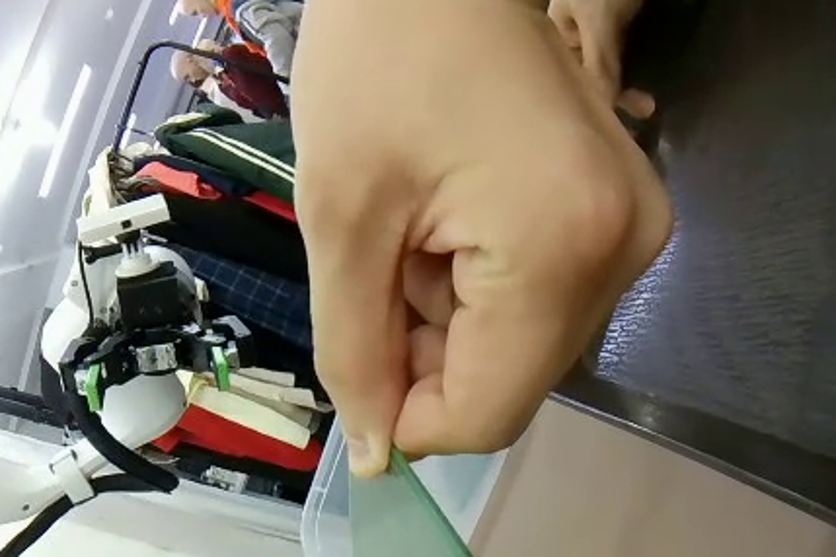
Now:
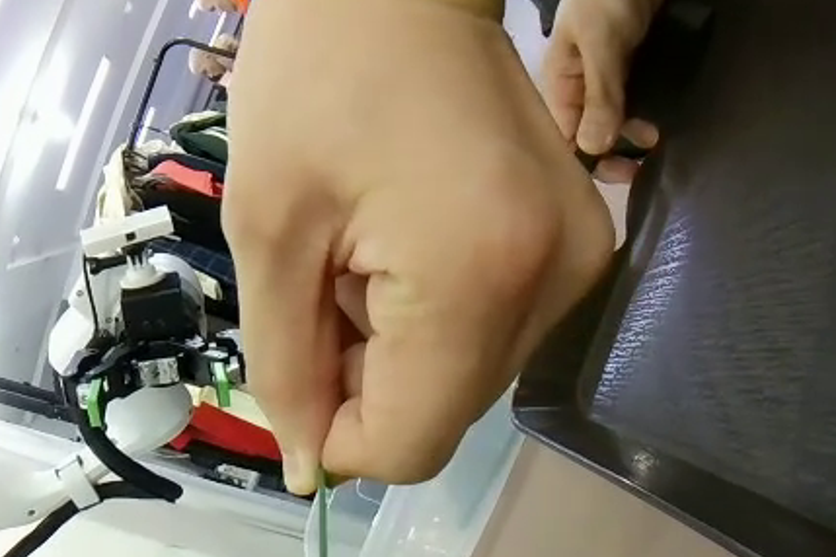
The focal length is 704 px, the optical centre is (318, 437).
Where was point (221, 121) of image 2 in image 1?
[207, 122]
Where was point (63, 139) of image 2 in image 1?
[46, 145]
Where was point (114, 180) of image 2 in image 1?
[99, 183]
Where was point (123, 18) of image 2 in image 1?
[105, 24]
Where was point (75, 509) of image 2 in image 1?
[69, 504]
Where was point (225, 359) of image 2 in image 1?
[223, 343]
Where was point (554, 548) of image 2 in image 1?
[558, 522]
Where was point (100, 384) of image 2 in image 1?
[98, 370]
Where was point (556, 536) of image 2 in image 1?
[560, 511]
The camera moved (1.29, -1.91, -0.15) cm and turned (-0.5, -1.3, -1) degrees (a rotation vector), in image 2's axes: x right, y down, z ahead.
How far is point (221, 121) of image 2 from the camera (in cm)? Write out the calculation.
Same point in image 1: (207, 122)
Lens distortion: too large to triangulate
Depth by eye ≈ 159.5 cm
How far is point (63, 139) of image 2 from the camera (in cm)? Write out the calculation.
Same point in image 1: (46, 145)
Lens distortion: too large to triangulate
Depth by eye ≈ 436.8 cm
